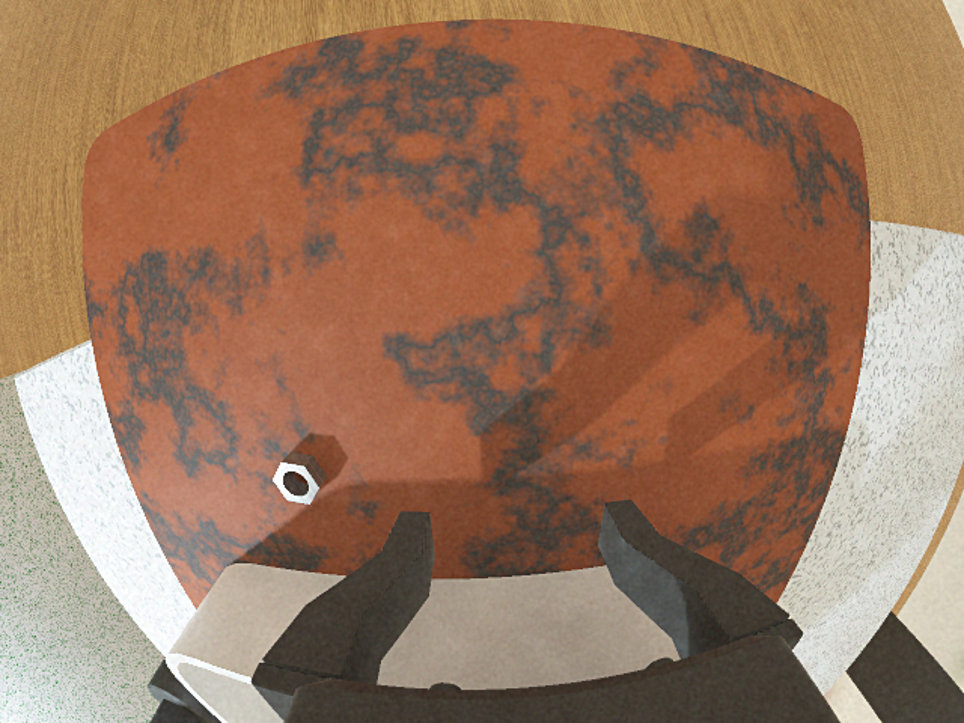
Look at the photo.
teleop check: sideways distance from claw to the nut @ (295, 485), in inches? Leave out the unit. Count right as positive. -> -3.1
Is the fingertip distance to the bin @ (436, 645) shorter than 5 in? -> Yes.
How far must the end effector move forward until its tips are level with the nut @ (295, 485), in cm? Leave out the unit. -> 1.6
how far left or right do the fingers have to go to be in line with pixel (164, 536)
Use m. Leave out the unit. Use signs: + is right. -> -0.178
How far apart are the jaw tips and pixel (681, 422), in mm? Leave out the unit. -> 70
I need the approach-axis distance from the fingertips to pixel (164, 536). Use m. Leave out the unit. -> 0.019
